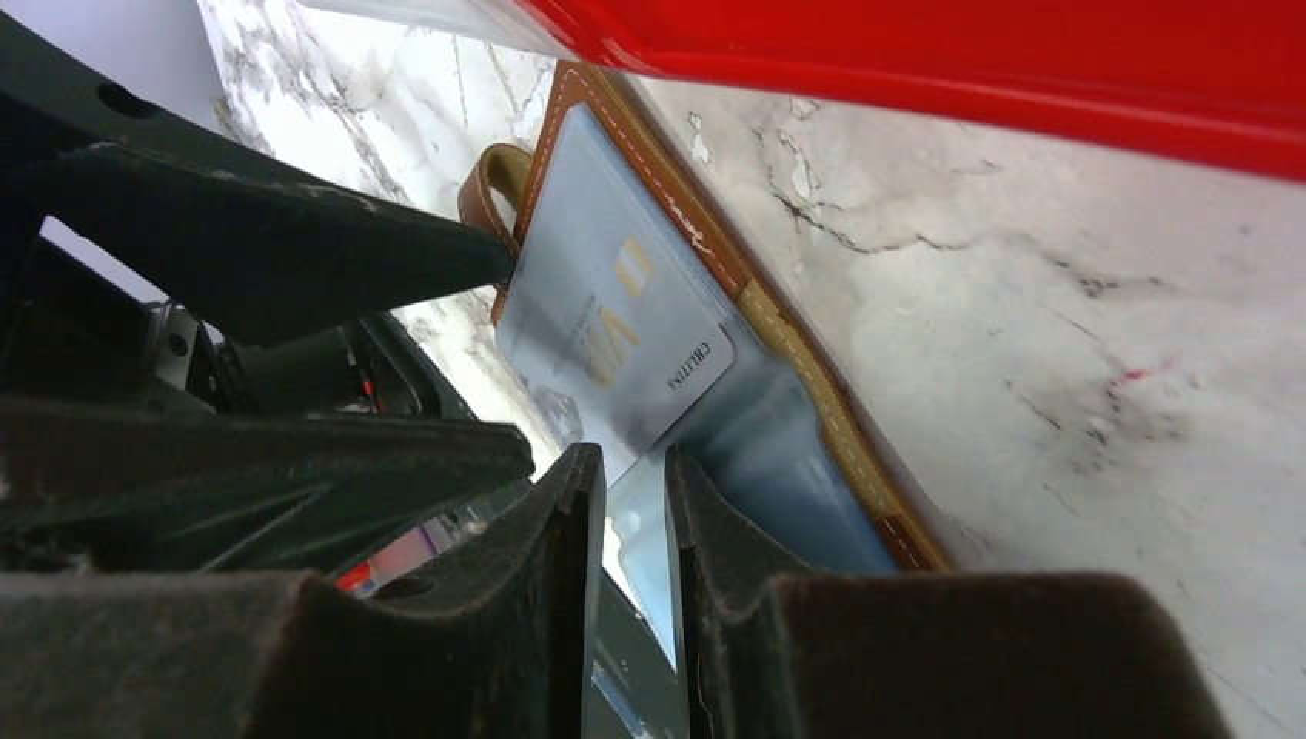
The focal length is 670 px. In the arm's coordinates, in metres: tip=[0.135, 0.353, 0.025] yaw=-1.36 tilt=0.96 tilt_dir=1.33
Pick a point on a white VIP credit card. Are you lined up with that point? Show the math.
White VIP credit card: pixel (613, 345)
Going straight down, the gripper lands at: (646, 452)
Error right in the picture ≈ -0.010 m
Error up in the picture ≈ 0.024 m
Picture right, in the arm's axes = (cos(yaw), sin(yaw)) = (cos(-1.36), sin(-1.36)) = (0.209, -0.978)
Picture up, in the arm's axes = (-sin(yaw), cos(yaw)) = (0.978, 0.209)
Move = error right × picture right + error up × picture up = -0.010 × (0.209, -0.978) + 0.024 × (0.978, 0.209) = (0.021, 0.015) m
Goal = tip + move = (0.135, 0.353) + (0.021, 0.015) = (0.156, 0.368) m
Length of the move = √(0.021² + 0.015²) = 0.026 m
Lined up (within 0.02 m)? 0.026 ≥ 0.02, so no
